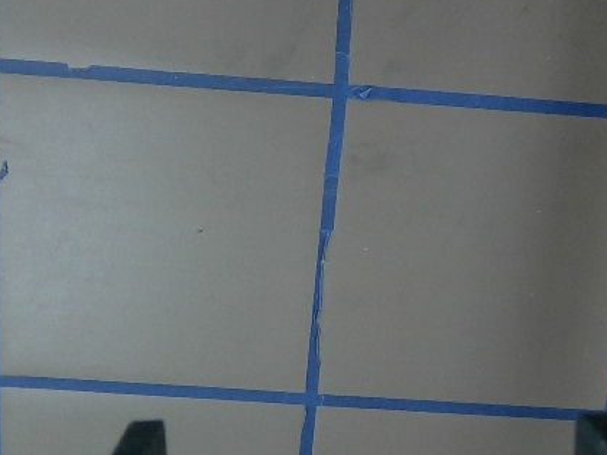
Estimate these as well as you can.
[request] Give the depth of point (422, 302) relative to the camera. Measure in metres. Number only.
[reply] 0.512
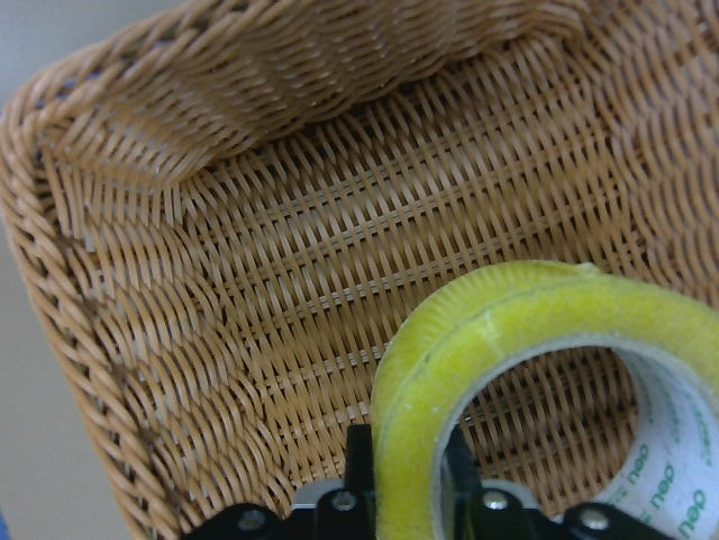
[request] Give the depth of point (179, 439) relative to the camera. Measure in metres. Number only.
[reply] 0.174
